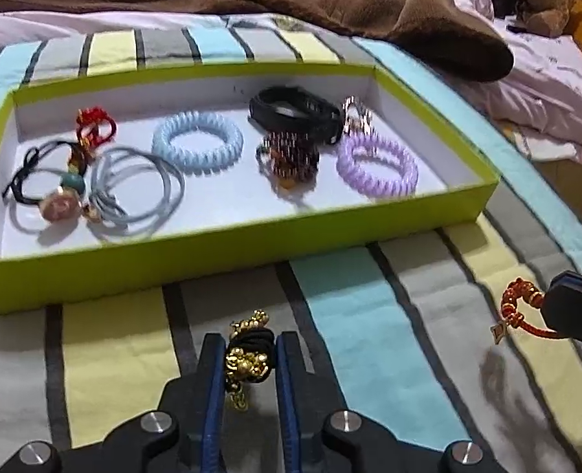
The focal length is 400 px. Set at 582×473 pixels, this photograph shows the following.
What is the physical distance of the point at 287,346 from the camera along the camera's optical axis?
113 millimetres

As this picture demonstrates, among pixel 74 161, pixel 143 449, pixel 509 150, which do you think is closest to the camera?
pixel 143 449

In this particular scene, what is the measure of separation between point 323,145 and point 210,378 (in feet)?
0.629

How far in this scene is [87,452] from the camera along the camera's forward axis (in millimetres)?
68

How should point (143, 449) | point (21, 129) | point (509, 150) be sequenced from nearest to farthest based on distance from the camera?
point (143, 449)
point (21, 129)
point (509, 150)

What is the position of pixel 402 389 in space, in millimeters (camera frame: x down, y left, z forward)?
(62, -47, 150)

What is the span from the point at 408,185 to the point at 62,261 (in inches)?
7.64

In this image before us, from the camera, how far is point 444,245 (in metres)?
0.218

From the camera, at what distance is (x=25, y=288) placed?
12.7cm

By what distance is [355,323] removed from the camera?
168 millimetres

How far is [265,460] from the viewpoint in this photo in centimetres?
12.1

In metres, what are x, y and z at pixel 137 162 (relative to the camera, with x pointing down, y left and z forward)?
(-0.042, 0.086, 0.211)

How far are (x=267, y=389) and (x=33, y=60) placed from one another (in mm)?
351

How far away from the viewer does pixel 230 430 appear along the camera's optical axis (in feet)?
0.417

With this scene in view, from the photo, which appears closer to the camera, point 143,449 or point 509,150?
point 143,449

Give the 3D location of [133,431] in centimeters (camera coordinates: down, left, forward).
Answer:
(4.1, 3.2, 7.2)

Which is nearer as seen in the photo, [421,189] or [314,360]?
[314,360]

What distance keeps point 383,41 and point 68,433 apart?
619 mm

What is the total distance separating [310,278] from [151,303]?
7.1 centimetres

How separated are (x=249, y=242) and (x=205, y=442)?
0.317ft

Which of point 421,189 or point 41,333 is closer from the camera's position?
point 41,333

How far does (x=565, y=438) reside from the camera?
14.1cm

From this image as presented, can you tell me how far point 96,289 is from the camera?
14.5 centimetres
